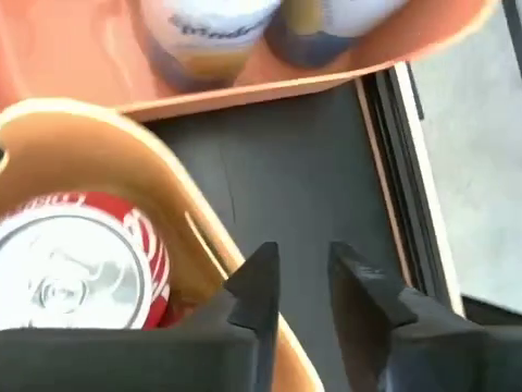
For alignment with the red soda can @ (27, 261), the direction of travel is left.
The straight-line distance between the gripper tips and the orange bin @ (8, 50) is 23 cm.
